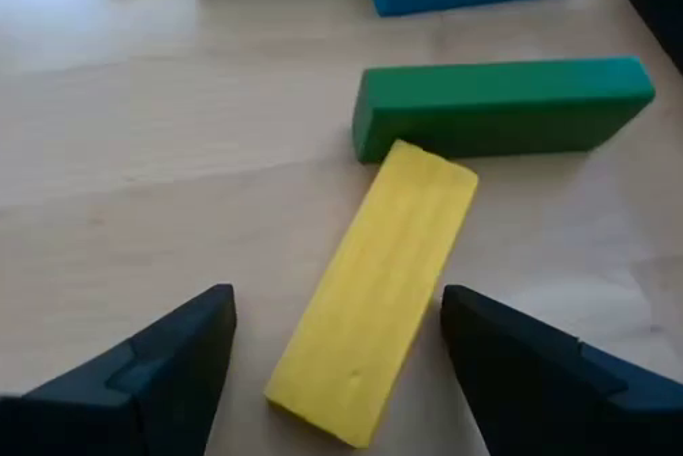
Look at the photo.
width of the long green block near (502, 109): 0.027 meters
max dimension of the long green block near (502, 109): 0.081 meters
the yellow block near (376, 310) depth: 0.102 meters
